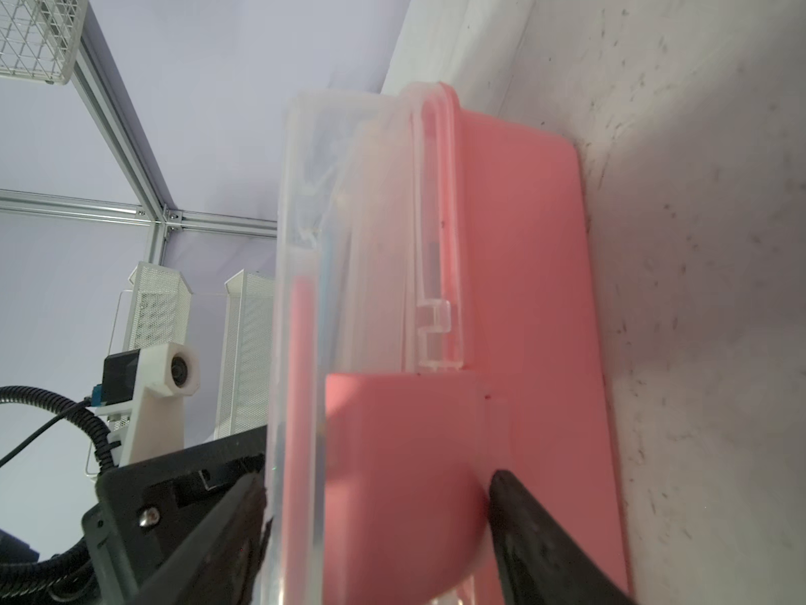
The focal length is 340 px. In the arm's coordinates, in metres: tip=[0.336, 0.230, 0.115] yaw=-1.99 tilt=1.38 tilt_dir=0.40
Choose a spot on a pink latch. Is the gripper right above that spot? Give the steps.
Pink latch: at (397, 421)
Spot straight below the gripper: (653, 476)
Offset right in the image ≈ 0.018 m (measured in the arm's xy plane; from this camera angle, the point appears left of the landing spot)
Offset up in the image ≈ 0.019 m
Image right, in the arm's axes = (cos(yaw), sin(yaw)) = (cos(-1.99), sin(-1.99)) = (-0.407, -0.913)
Image up, in the arm's axes = (-sin(yaw), cos(yaw)) = (0.913, -0.407)
Move = offset right * image right + offset up * image up = 0.018 * (-0.407, -0.913) + 0.019 * (0.913, -0.407) = (0.010, -0.024) m
Target = tip + move = (0.336, 0.230) + (0.010, -0.024) = (0.346, 0.206) m
Length of the move = sqrt(0.010^2 + (-0.024)^2) = 0.026 m
Lined up (within 0.02 m)? 0.026 >= 0.02, so no
